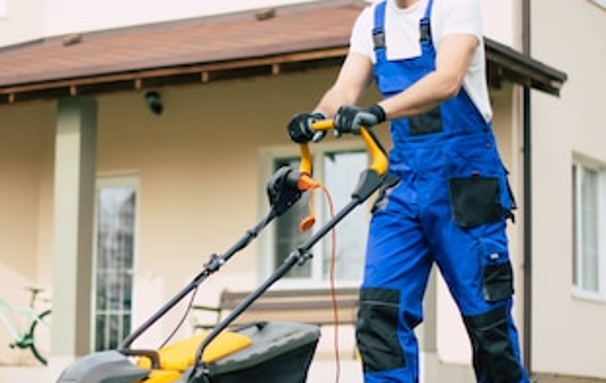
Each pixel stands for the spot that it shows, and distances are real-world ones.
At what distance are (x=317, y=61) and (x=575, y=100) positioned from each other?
3.91 metres

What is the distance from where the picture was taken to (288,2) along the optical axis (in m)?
17.1

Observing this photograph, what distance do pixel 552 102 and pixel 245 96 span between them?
3.04m

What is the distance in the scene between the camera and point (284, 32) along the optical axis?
15263 millimetres

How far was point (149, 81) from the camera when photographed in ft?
49.9

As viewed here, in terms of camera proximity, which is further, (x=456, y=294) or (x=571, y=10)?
(x=571, y=10)

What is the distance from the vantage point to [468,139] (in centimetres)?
679

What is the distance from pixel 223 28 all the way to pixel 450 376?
4.14 m

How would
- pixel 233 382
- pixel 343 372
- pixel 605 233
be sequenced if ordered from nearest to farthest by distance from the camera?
pixel 233 382
pixel 343 372
pixel 605 233

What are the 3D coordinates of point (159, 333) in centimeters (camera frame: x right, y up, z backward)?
(-147, -145, -1741)

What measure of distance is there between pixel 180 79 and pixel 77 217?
188 cm

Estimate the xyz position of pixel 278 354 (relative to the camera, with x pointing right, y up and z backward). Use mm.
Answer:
(-91, -609, -6369)

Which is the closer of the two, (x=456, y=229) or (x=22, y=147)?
(x=456, y=229)

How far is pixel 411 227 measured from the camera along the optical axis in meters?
6.85

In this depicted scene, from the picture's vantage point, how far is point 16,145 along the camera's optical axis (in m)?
18.5

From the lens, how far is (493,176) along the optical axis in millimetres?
6780

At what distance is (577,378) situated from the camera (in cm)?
1700

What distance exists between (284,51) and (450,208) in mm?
7581

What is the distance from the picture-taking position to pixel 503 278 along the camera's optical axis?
22.1ft

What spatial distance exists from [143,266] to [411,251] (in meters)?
11.0

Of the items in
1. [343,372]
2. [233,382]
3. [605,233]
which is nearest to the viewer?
[233,382]

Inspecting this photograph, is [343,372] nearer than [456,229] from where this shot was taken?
No

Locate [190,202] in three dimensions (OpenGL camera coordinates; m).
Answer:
(-1.15, -0.11, -17.40)
